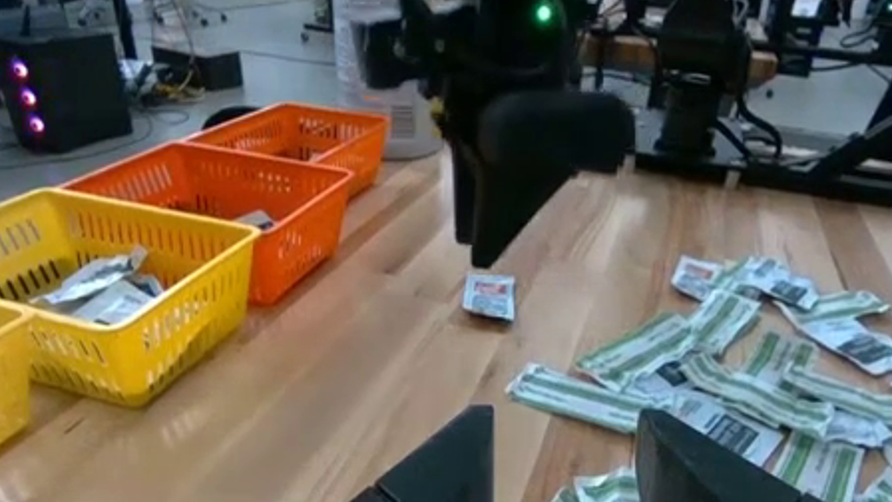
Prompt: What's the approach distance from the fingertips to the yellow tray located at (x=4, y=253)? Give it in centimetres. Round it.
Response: about 26 cm

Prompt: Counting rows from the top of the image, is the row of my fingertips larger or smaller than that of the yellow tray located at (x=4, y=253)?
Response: larger

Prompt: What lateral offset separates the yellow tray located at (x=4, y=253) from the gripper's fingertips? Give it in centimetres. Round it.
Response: 30 cm left

